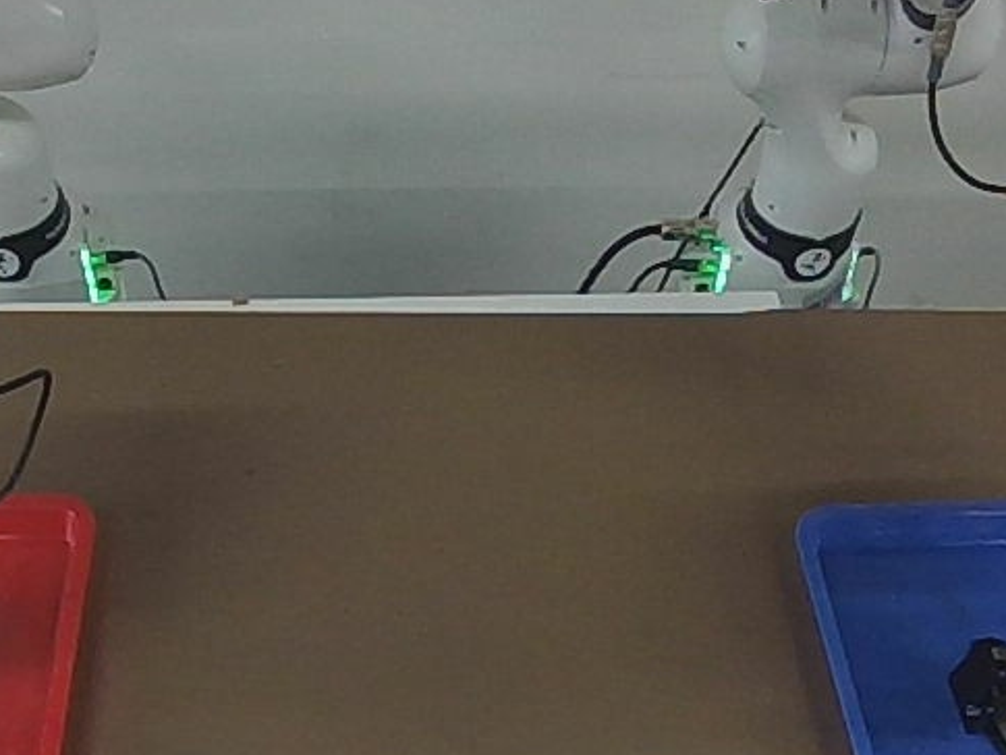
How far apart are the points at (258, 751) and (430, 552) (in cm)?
22.9
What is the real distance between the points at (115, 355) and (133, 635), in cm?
31.6
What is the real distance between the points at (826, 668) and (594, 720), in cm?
19.1
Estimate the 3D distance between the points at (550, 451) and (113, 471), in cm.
38.9
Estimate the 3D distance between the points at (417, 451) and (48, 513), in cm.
32.4
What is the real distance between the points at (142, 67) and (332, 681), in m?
1.09
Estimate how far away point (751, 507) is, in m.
1.11
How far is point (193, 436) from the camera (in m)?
1.14
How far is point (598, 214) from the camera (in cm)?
195.1
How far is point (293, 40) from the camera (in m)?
1.69
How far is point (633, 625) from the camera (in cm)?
104.0
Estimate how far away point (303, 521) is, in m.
1.10
